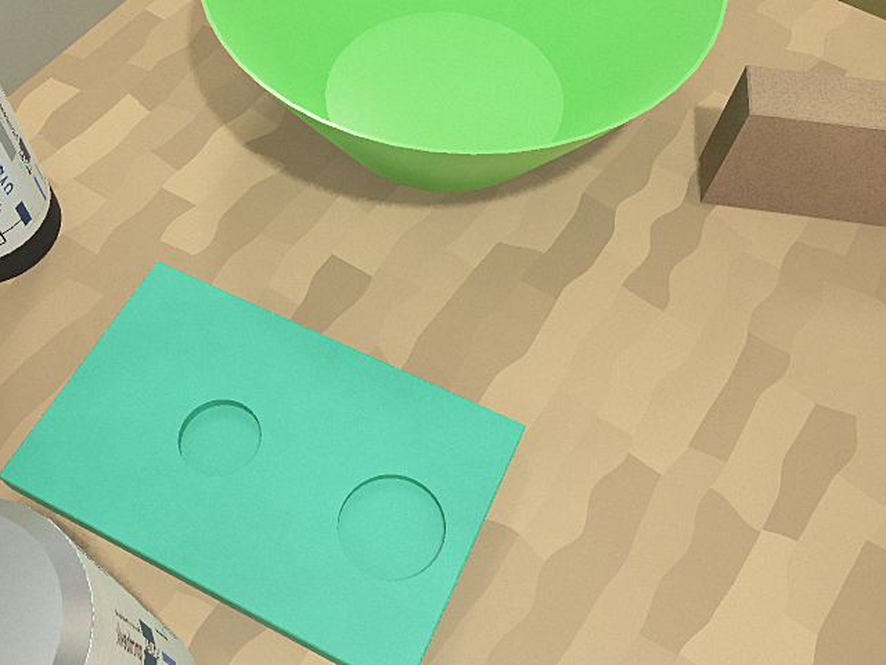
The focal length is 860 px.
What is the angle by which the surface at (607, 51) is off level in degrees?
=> 59
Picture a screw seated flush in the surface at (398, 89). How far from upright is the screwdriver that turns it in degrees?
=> 0
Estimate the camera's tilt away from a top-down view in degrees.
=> 29
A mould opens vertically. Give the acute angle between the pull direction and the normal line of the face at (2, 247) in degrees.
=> 90
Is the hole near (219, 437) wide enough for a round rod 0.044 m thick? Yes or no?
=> No
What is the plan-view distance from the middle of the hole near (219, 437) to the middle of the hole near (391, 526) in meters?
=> 0.067
